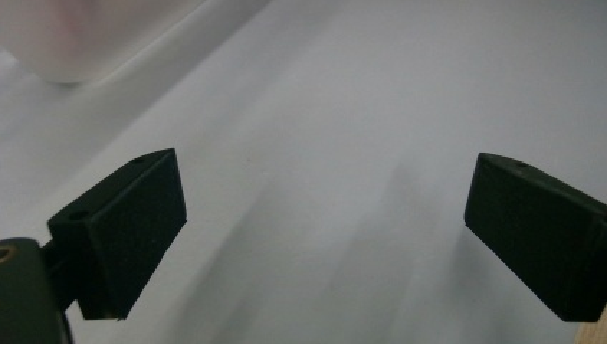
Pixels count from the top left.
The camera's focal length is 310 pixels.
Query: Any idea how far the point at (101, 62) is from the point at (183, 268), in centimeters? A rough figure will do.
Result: Around 12 cm
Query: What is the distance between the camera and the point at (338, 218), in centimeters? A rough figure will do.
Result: Around 13 cm
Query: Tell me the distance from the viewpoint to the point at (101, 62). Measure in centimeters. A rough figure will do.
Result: Around 16 cm
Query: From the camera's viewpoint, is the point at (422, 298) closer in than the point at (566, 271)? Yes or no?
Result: No
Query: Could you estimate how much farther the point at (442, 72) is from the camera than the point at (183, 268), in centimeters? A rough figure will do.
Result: Around 4 cm
